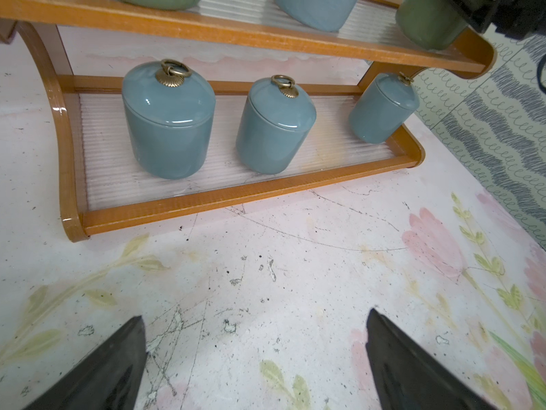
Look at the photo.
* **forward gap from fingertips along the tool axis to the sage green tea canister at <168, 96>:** 0.13 m.
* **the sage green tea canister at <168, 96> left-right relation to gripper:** Left.
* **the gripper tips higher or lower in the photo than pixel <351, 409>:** Higher.
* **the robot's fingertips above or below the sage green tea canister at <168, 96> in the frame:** Below.
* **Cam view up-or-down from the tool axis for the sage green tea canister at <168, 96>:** Up.
